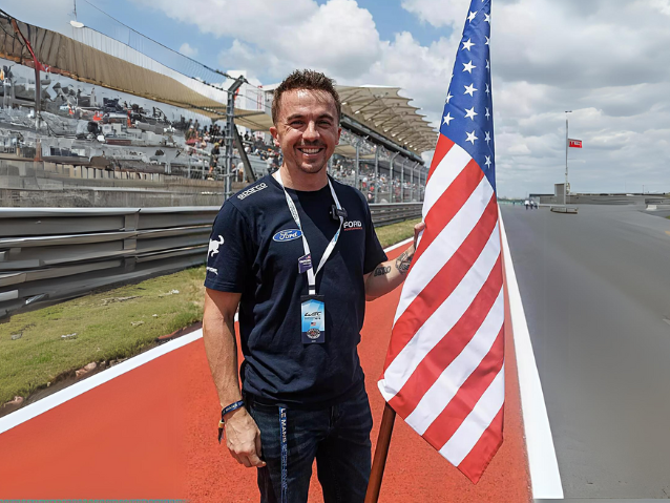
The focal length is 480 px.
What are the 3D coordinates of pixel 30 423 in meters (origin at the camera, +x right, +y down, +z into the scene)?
(-2.13, 1.21, 3.40)

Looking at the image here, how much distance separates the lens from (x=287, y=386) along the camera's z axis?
1865mm

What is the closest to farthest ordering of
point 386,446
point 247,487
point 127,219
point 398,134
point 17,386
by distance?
point 386,446 < point 247,487 < point 17,386 < point 127,219 < point 398,134

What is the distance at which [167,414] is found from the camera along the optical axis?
362 cm

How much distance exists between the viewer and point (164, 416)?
3581 millimetres

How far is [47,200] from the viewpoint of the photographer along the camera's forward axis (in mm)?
6298

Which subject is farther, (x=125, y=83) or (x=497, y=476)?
(x=125, y=83)

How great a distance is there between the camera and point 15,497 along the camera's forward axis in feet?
8.78

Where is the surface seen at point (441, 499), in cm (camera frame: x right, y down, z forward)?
(62, 145, 284)

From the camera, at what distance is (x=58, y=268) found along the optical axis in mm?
6058

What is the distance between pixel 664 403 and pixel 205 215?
302 inches

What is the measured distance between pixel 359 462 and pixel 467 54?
1914 mm

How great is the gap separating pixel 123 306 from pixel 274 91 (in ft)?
16.9

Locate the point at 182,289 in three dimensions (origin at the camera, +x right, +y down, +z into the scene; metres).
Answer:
(-2.36, 0.58, 7.49)

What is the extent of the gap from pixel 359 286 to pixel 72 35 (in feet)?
22.3

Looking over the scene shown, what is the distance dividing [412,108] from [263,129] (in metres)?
24.6

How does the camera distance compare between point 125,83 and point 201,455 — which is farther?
point 125,83

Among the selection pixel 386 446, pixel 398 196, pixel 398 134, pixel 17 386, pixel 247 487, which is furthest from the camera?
pixel 398 134

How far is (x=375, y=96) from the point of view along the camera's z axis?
1164 inches

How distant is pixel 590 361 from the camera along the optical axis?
517 cm

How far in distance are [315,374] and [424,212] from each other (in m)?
0.94

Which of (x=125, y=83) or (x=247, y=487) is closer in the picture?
(x=247, y=487)

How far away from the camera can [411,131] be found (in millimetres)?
43167
